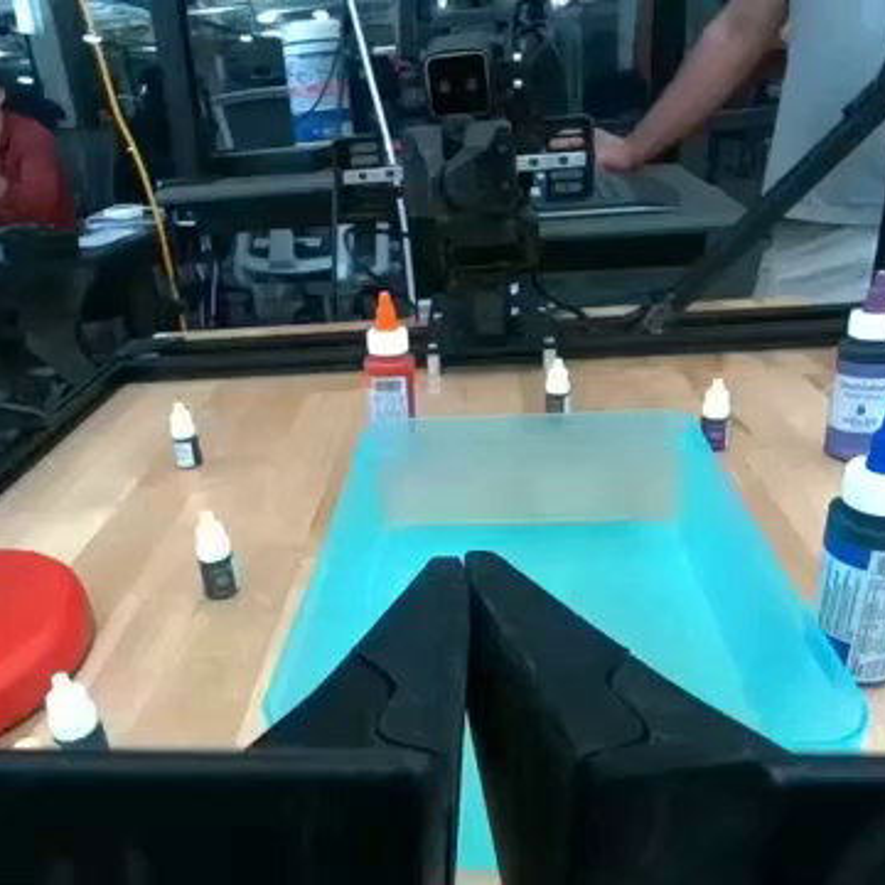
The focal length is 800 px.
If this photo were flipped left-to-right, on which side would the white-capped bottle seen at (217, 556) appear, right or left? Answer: right
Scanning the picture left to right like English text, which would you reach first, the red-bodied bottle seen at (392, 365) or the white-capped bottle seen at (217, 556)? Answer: the white-capped bottle
